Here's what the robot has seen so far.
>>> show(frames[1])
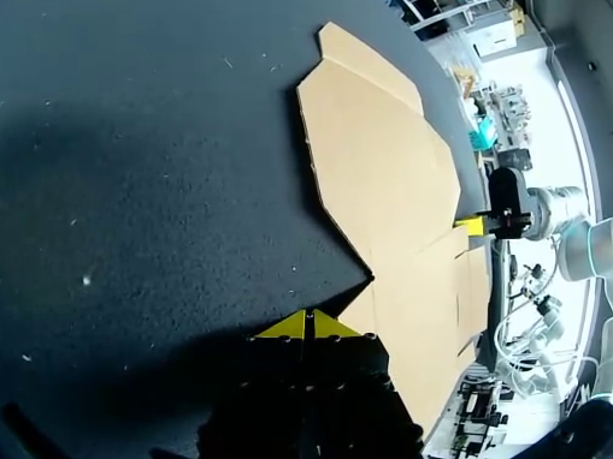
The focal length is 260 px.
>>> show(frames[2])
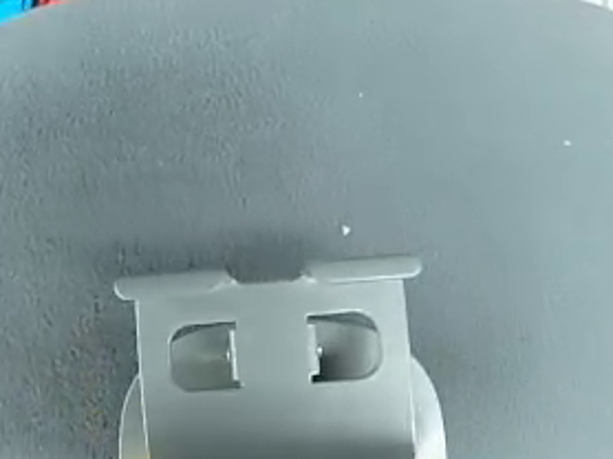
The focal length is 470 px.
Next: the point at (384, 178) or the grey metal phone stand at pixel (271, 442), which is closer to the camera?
the grey metal phone stand at pixel (271, 442)
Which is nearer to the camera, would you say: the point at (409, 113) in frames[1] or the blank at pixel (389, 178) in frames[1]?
the blank at pixel (389, 178) in frames[1]
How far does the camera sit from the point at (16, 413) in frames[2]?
about 0.12 m
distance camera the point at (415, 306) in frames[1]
about 0.17 m
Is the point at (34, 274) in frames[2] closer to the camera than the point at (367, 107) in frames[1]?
yes
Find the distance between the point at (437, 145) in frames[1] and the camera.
about 0.26 m
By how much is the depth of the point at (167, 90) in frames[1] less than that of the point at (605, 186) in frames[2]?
0.08 m
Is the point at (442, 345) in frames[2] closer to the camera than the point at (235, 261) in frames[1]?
no
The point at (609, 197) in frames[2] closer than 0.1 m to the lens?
no
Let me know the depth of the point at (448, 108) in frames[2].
about 0.15 m
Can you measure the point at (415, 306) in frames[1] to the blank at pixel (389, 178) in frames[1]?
about 0.09 m
